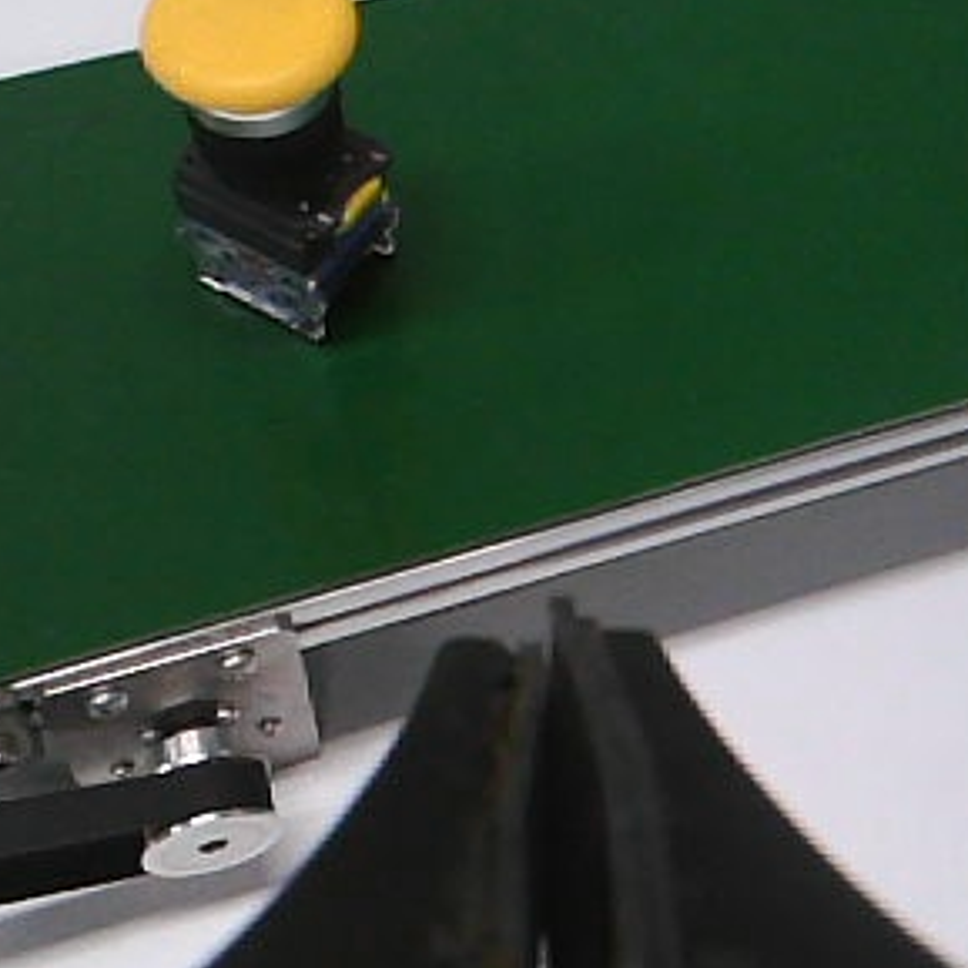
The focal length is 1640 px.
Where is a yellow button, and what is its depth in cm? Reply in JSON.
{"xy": [249, 31], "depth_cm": 28.5}
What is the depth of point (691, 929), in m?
0.08
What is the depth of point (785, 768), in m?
0.36
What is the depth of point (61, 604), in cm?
30.9
